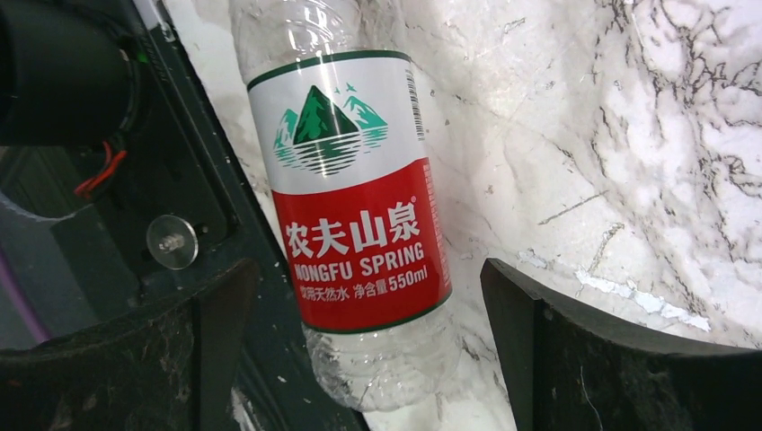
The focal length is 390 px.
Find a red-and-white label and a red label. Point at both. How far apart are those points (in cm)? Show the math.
Red-and-white label: at (334, 103), depth: about 12.1 cm
Red label: at (360, 229), depth: about 12.7 cm
Gap across the image: about 4.0 cm
Depth gap = 12.7 - 12.1 = 0.6 cm
Distance = sqrt(gap across the image^2 + depth gap^2) = sqrt(4.0^2 + 0.6^2) = 4.0 cm
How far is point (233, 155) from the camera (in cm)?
20.2
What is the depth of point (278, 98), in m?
0.124
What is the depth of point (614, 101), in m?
0.162
